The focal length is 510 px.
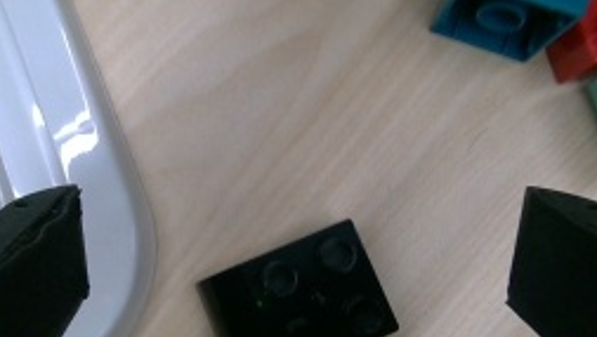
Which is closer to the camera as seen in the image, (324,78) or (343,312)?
(343,312)

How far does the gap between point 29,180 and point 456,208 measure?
0.425 ft

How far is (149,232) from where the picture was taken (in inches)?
5.88

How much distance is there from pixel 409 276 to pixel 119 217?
8.7cm

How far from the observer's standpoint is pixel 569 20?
5.61 inches

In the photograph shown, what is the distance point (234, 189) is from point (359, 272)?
0.156ft

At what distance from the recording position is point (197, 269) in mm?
152

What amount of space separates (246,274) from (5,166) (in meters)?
0.082

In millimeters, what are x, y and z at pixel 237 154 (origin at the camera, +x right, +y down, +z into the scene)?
(-19, -4, 159)

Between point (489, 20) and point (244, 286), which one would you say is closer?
point (244, 286)

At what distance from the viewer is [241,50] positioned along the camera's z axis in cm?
16.5

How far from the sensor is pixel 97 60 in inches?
6.43

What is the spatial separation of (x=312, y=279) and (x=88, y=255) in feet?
0.211

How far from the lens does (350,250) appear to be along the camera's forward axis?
0.133 metres

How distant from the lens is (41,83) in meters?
0.151

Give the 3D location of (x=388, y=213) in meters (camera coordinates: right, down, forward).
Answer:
(0.027, 0.014, 0.158)

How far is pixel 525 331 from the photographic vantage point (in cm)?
15.3

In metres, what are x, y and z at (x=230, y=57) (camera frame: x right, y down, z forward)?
(-0.022, -0.036, 0.165)

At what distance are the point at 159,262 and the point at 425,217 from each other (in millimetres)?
82

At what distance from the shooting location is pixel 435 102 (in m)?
0.165

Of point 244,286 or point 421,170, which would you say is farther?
point 421,170
